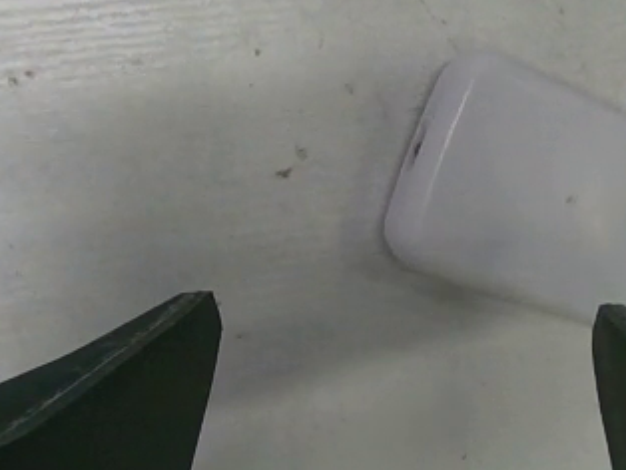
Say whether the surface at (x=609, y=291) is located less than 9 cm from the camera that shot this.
No.

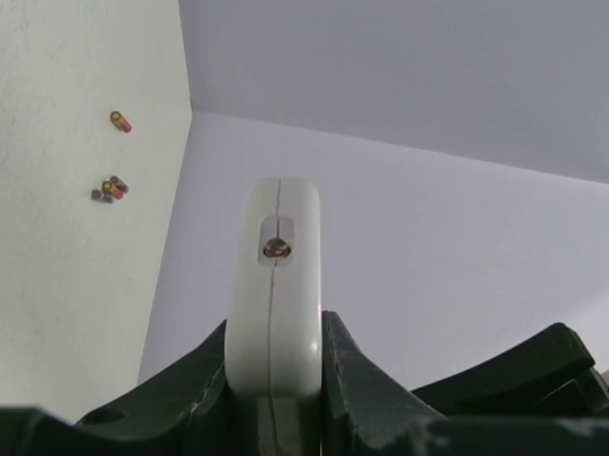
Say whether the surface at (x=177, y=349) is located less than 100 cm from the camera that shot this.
Yes.

